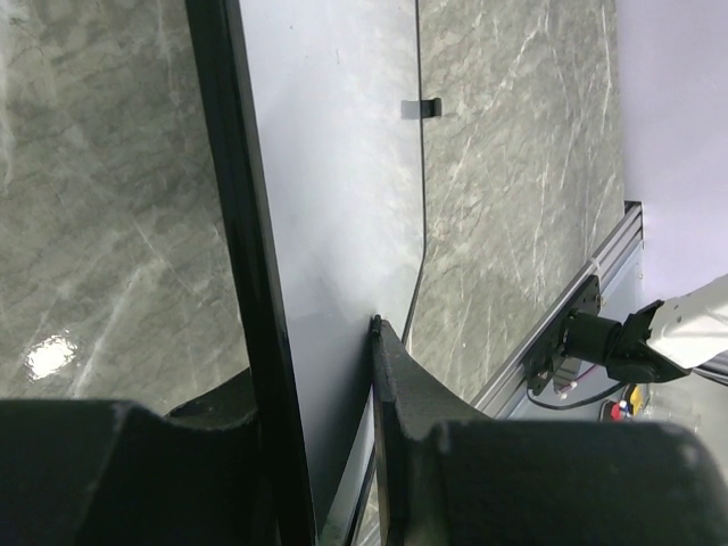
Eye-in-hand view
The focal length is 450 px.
> closest to cam between point column 598, row 303 and point column 113, row 38?
point column 113, row 38
> closest to cam between point column 114, row 249 and point column 683, row 138?
point column 114, row 249
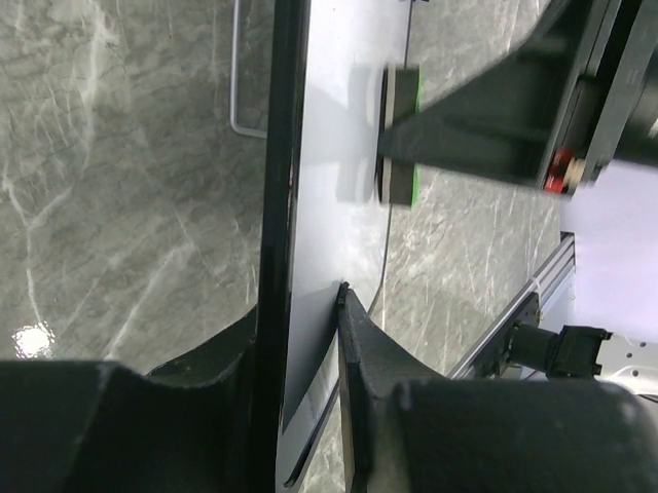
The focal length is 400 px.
> closest to cam between point column 216, row 143 and point column 46, row 213?
point column 46, row 213
> closest to cam between point column 649, row 218 and point column 244, row 165?
point column 244, row 165
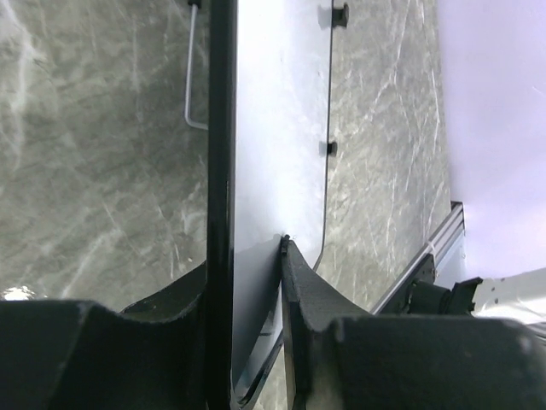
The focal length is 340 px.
> closest to cam between point column 225, row 18 and point column 537, row 301?
point column 225, row 18
> closest to cam between point column 176, row 61 and point column 101, row 319?
point column 101, row 319
